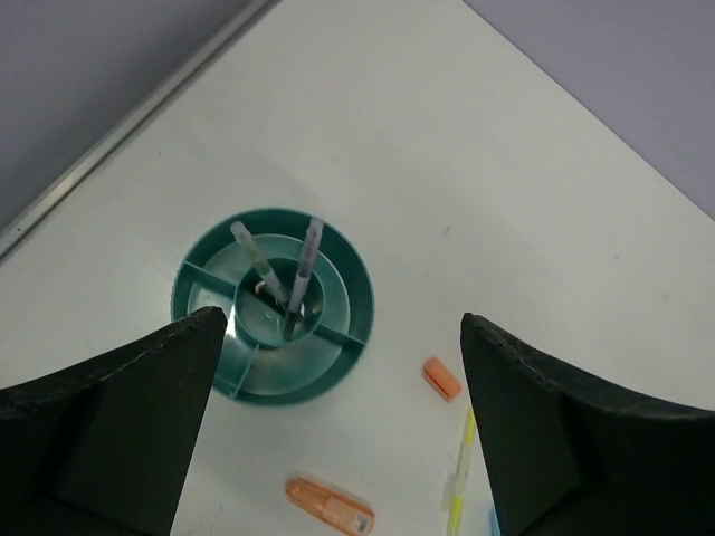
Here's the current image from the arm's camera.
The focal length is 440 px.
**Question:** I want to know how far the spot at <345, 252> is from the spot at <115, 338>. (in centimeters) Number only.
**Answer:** 21.3

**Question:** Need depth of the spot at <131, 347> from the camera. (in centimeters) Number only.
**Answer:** 10.5

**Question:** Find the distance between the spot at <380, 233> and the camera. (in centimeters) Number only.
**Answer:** 45.7

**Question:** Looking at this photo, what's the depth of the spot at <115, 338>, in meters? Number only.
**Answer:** 0.376

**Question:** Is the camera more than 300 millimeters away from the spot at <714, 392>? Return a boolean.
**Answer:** true

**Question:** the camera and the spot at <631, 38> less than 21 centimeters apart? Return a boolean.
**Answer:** false

